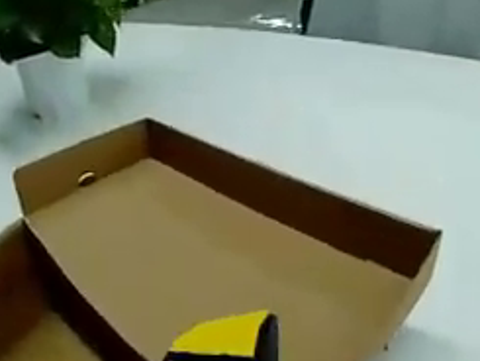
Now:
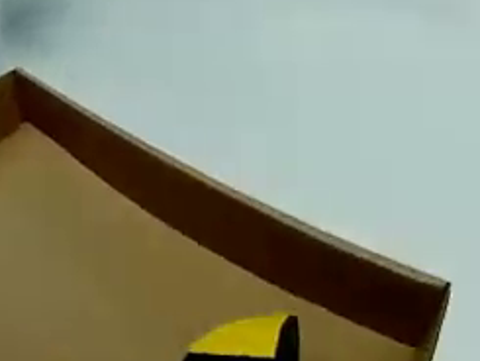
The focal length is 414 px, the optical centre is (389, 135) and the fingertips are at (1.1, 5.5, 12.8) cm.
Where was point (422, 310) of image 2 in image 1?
[418, 251]
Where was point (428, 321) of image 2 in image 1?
[421, 260]
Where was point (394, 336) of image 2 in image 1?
[396, 269]
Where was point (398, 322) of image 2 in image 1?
[402, 260]
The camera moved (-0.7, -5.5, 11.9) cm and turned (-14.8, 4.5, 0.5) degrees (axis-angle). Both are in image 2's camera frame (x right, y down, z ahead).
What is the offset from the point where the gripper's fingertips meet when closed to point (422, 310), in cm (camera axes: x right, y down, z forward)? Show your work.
In image 1: (418, 251)
Lens distortion: large, but it has little effect on this depth
Corrected for the turn = (418, 251) rotated by (14.8, -4.5, -0.5) degrees = (385, 141)
Shift in y = 141 − 310 = -169 px
Pixels from centre = 141 − 135 = 6 px
Depth = (focal length × move down − pixels from centre × move ahead) ÷ shift = (414 × (-5.5) − 6 × 11.9) ÷ (-169) = (-2277 − 71.4) ÷ (-169) = -2348.4 ÷ (-169) = 13.9 cm
Right of the camera ≈ 1.2 cm
Down from the camera ≈ 6.3 cm
Offset = (right, down, depth) − fingertips = (1.2, 6.3, 13.9) − (1.1, 5.5, 12.8) = (0.1, 0.8, 1.1) cm
Between the fingers? maybe
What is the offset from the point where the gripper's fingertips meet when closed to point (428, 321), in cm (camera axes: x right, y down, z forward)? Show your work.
In image 1: (421, 260)
Lens distortion: large, but it has little effect on this depth
Corrected for the turn = (421, 260) rotated by (14.8, -4.5, -0.5) degrees = (388, 149)
Shift in y = 149 − 321 = -172 px
Pixels from centre = 149 − 135 = 14 px
Depth = (focal length × move down − pixels from centre × move ahead) ÷ shift = (414 × (-5.5) − 14 × 11.9) ÷ (-172) = (-2277 − 166.6) ÷ (-172) = -2443.6 ÷ (-172) = 14.2 cm
Right of the camera ≈ 1.4 cm
Down from the camera ≈ 6.9 cm
Offset = (right, down, depth) − fingertips = (1.4, 6.9, 14.2) − (1.1, 5.5, 12.8) = (0.3, 1.4, 1.4) cm
Between the fingers? maybe
